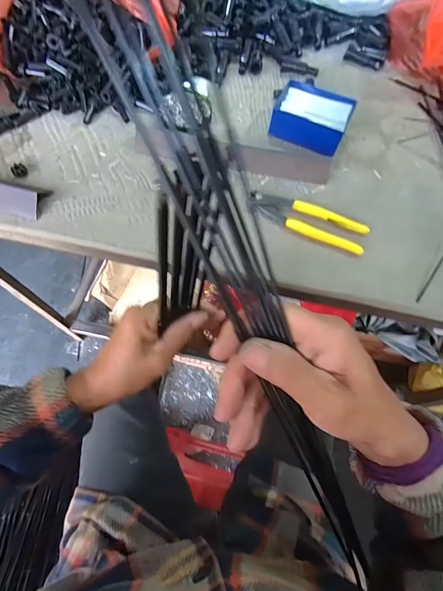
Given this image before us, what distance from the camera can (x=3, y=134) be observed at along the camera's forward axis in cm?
47.9

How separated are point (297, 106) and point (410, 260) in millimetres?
283

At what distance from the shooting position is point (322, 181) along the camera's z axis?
47.9 centimetres

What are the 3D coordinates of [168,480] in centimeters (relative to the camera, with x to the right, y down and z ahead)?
(-8.5, 30.0, 52.3)

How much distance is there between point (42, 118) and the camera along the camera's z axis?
49.8 centimetres

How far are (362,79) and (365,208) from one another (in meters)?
0.301

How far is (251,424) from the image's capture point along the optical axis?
0.590 ft

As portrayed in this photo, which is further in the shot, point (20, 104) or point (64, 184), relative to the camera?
point (20, 104)

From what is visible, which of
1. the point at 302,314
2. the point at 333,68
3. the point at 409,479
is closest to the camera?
the point at 302,314

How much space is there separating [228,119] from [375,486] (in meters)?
0.518

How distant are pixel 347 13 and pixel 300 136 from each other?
36.4 cm

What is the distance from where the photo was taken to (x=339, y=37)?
0.620 m

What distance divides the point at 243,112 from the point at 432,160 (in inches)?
12.16

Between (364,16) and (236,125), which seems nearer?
(236,125)

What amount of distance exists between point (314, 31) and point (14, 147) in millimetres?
574

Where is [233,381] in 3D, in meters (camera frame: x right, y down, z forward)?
(0.007, 0.047, 0.177)

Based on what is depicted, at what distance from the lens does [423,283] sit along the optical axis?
1.359 ft

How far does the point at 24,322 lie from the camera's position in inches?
48.34

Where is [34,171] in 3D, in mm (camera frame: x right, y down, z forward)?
(-266, -175, 458)

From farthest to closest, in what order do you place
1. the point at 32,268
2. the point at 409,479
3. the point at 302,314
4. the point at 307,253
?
the point at 32,268
the point at 307,253
the point at 409,479
the point at 302,314

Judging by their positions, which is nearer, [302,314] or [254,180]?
[302,314]

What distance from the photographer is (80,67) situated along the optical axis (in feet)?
1.619

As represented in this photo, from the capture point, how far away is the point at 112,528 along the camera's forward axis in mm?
412
